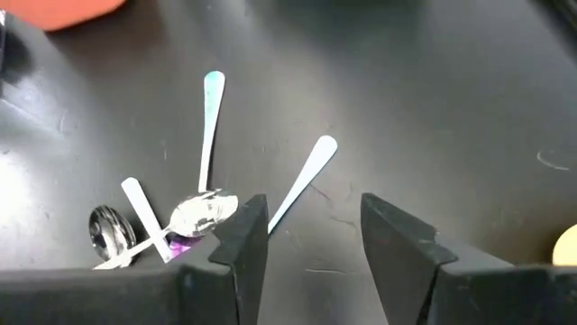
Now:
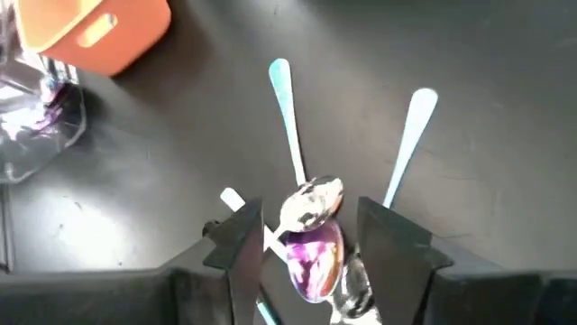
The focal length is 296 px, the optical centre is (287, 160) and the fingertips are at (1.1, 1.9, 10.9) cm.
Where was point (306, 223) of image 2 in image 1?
[198, 228]
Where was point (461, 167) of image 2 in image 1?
[337, 211]
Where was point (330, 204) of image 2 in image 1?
[224, 215]
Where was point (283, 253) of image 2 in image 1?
[164, 253]
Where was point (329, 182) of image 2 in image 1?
[230, 196]
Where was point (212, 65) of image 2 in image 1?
[160, 51]
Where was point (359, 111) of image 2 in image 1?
[272, 138]
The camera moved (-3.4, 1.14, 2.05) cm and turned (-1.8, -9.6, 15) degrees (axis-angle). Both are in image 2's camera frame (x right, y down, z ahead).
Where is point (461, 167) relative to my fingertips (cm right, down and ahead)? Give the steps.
In image 1: (337, 211)
Lens distortion: small
With the camera's turn undone = (337, 211) rotated by (1.8, 9.6, -15) degrees = (400, 182)
Parallax in x = 400 - 461 = -61 px
Pixels from centre = 400 - 287 = 113 px
Depth = (focal length × move right - pixels from centre × move ahead) / parallax = (296 × (-3.4) - 113 × 2.05) / (-61) = (-1006.4 - 231.65) / (-61) = -1238.05 / (-61) = 20.3 cm
Right of the camera = (x - centre x) × depth / focal length = (461 - 287) × 20.3 / 296 = 11.9 cm
Down from the camera = (y - centre y) × depth / focal length = (167 - 160) × 20.3 / 296 = 0.5 cm
Offset = (right, down, depth) - fingertips = (11.9, 0.5, 20.3) - (1.1, 1.9, 10.9) = (10.8, -1.4, 9.4) cm
Between the fingers? no
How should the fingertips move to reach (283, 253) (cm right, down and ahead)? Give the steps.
In image 1: (164, 253)
Lens distortion: small
With the camera's turn undone = (164, 253) rotated by (1.8, 9.6, -15) degrees = (244, 260)
Parallax in x = 244 - 283 = -39 px
Pixels from centre = 244 - 287 = -43 px
Depth = (focal length × move right - pixels from centre × move ahead) / parallax = (296 × (-3.4) - (-43) × 2.05) / (-39) = (-1006.4 - (-88.15)) / (-39) = -918.25 / (-39) = 23.5 cm
Right of the camera = (x - centre x) × depth / focal length = (283 - 287) × 23.5 / 296 = -0.3 cm
Down from the camera = (y - centre y) × depth / focal length = (253 - 160) × 23.5 / 296 = 7.4 cm
Offset = (right, down, depth) - fingertips = (-0.3, 7.4, 23.5) - (1.1, 1.9, 10.9) = (-1.4, 5.5, 12.6) cm
Between the fingers? no
